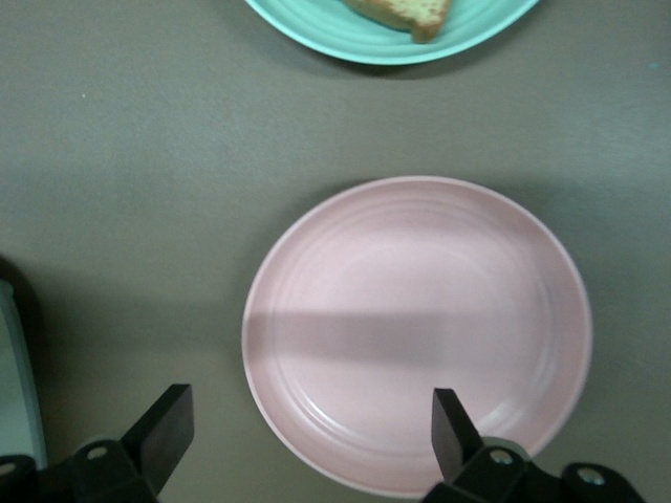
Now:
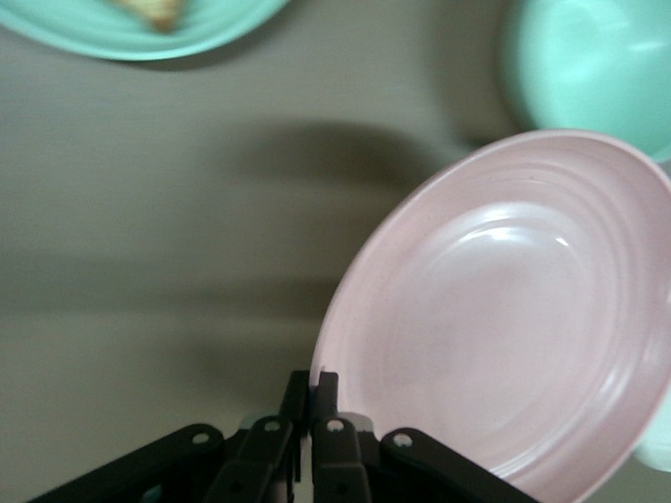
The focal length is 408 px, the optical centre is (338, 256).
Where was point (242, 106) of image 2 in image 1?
[490, 103]
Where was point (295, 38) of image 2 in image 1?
[545, 29]
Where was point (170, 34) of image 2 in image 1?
[428, 40]
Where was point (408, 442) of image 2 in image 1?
on the gripper
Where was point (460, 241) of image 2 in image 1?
out of view
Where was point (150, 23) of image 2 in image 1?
[419, 31]
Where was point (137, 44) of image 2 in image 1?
[405, 52]
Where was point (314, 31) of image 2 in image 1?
[565, 20]
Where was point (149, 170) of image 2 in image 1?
[399, 173]
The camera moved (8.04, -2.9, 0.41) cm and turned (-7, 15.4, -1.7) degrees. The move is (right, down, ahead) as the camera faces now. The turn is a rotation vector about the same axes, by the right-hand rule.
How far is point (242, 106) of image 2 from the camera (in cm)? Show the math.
Match in image 1: (490, 103)
Lens distortion: small
Without the rotation = (490, 103) rotated by (7, -15.4, 1.7) degrees = (384, 58)
Parallax in x = 384 - 242 = 142 px
Pixels from centre = 384 - 338 = 46 px
Depth = (focal length * move right - pixels from centre * move ahead) / parallax = (408 * 8.04 - 46 * 0.41) / 142 = (3280.32 - 18.86) / 142 = 3261.46 / 142 = 23.0 cm
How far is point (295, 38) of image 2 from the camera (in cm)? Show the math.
Match in image 1: (545, 29)
Lens distortion: small
Without the rotation = (545, 29) rotated by (7, -15.4, 1.7) degrees = (438, -10)
Parallax in x = 438 - 295 = 143 px
Pixels from centre = 438 - 338 = 100 px
Depth = (focal length * move right - pixels from centre * move ahead) / parallax = (408 * 8.04 - 100 * 0.41) / 143 = (3280.32 - 41) / 143 = 3239.32 / 143 = 22.7 cm
